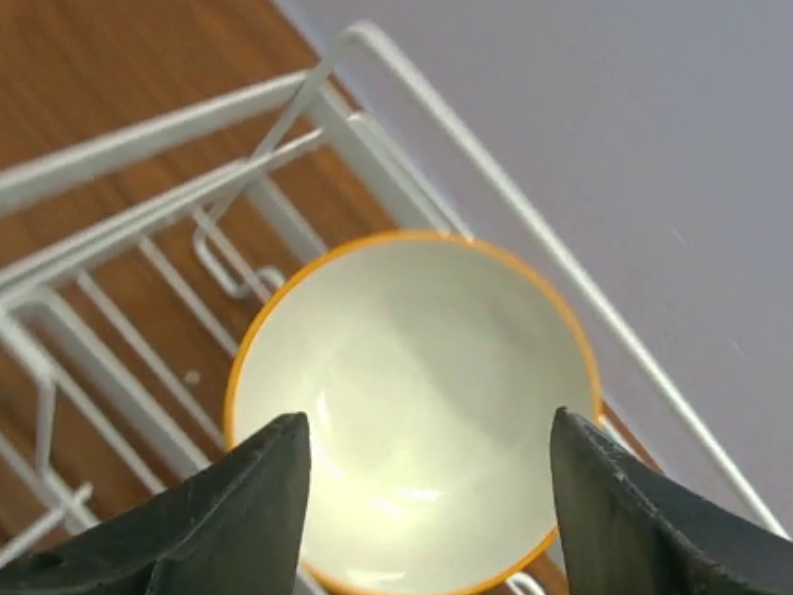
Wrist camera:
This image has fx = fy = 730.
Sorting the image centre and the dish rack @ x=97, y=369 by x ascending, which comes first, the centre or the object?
the object
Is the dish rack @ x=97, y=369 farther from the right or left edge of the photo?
right
